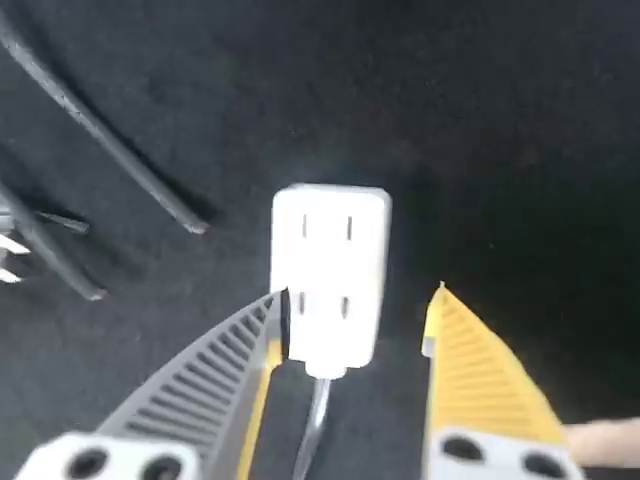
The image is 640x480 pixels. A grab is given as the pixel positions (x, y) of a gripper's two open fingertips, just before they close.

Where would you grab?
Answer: [[245, 268], [424, 288]]

